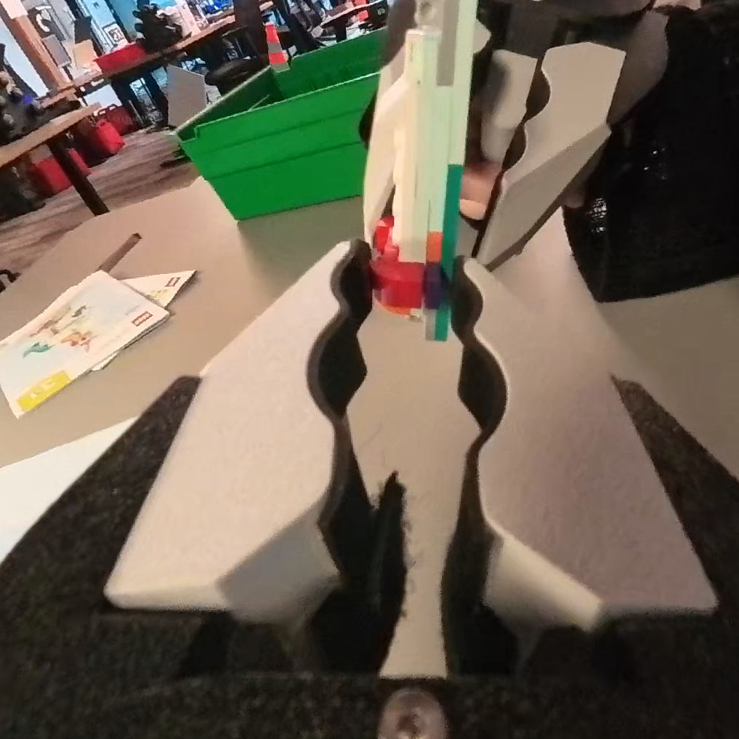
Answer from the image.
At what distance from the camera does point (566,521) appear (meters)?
It's roughly 0.072 m from the lens.
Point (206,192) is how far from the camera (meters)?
About 0.734 m.
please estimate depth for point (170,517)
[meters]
It's 0.076 m away.
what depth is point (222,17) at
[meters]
The camera is 4.565 m from point (222,17).
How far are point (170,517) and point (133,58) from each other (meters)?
Around 5.048 m.
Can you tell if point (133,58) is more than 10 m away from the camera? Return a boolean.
false
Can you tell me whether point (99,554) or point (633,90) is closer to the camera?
Point (99,554) is closer to the camera.
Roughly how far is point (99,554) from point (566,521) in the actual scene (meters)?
They're about 0.055 m apart.
